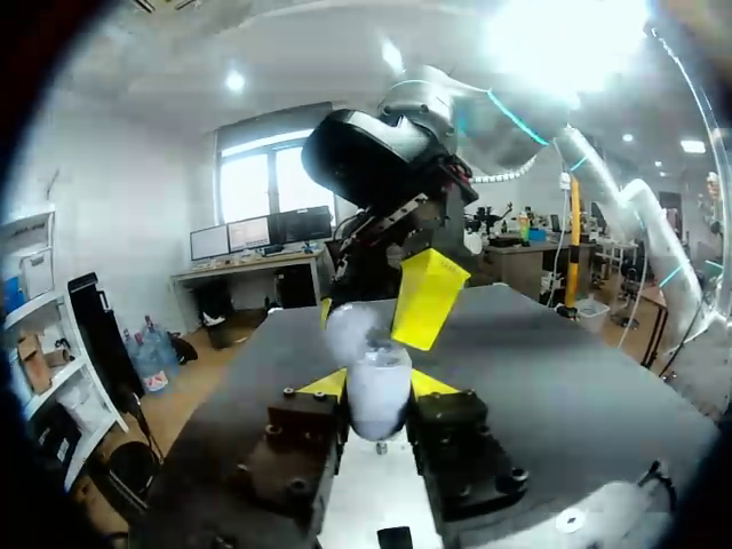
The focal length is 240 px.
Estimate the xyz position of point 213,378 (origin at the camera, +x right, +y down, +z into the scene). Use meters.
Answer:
(-1.247, 0.749, 1.414)

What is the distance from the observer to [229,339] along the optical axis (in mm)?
1938

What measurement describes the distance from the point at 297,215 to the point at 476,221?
1.749 m

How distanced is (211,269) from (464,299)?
2349mm

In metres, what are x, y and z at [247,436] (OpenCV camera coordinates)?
(-0.151, 0.183, 0.208)

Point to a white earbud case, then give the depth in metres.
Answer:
(378,382), 0.085 metres

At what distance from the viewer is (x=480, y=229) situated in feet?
5.724

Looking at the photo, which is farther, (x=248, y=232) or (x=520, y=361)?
(x=248, y=232)

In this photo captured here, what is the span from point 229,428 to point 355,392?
0.845ft

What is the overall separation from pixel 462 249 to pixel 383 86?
9.796 feet

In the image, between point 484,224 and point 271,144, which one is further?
point 271,144

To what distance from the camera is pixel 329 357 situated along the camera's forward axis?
387 millimetres

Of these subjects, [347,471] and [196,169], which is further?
[196,169]

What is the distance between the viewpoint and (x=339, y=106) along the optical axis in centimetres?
241.8

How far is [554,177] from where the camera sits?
7.837ft

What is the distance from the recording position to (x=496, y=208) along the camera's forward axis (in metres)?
2.540

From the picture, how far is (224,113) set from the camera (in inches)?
75.64

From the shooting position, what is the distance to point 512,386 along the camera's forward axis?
0.255m
